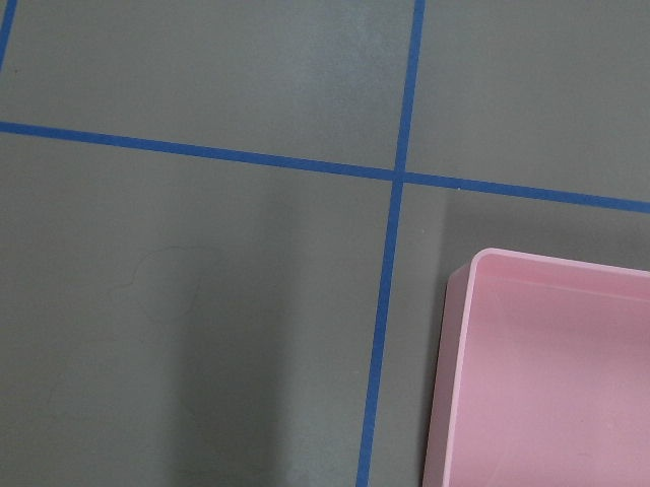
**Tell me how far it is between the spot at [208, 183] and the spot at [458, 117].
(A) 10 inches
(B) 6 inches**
A

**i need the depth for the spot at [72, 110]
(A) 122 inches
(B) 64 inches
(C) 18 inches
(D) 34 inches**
C

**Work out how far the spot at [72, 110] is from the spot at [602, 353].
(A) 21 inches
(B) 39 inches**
A

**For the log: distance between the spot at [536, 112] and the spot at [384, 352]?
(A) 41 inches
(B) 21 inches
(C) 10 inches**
C

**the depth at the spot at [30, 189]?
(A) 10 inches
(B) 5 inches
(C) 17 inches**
C

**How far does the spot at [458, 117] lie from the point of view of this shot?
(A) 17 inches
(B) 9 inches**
A

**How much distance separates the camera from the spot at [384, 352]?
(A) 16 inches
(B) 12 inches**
A

